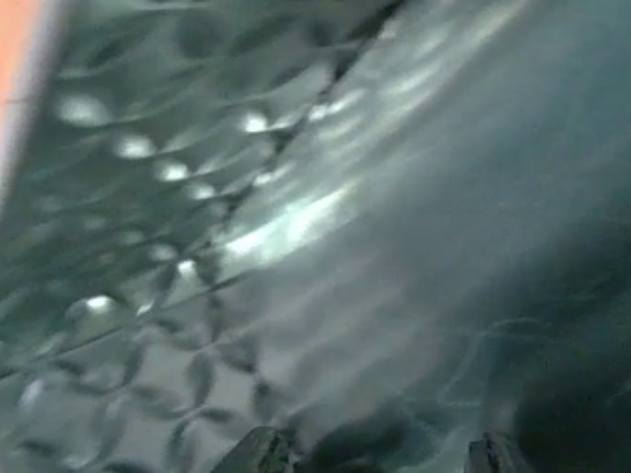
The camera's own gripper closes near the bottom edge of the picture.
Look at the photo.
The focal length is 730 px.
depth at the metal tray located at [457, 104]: 9cm
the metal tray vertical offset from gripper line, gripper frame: 4cm up
